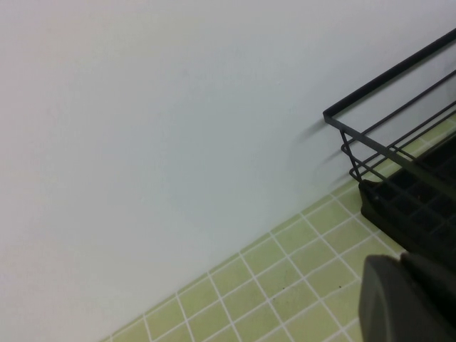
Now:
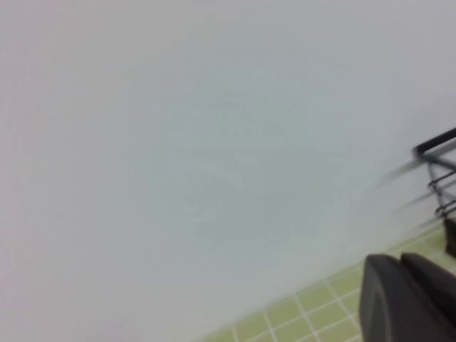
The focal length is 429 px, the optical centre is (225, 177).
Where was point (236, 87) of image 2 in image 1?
[72, 35]
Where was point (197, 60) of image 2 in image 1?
out of view
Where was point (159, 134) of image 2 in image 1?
out of view
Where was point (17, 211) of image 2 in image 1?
out of view
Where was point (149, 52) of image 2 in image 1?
out of view
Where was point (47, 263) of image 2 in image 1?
out of view
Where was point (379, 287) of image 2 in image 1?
on the gripper
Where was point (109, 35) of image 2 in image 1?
out of view
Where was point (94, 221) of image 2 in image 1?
out of view
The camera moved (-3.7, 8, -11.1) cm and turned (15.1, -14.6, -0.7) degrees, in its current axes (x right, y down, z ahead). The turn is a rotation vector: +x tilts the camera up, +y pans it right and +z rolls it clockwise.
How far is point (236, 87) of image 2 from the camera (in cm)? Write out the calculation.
Same point in image 1: (72, 35)
Lens distortion: small
Corrected for the turn = (72, 35) rotated by (-15.1, 14.6, 0.7) degrees = (193, 157)
Shift in y = 157 − 87 = 70 px
Pixels from centre = 157 − 177 = -20 px
Depth = (focal length × move down − pixels from centre × move ahead) / shift = (429 × 8 − (-20) × (-11.1)) / 70 = (3432 − 222) / 70 = 3210 / 70 = 45.9 cm
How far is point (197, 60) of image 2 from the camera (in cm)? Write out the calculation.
Same point in image 1: out of view, so can't triangulate
Estimated depth ≈ 44.2 cm
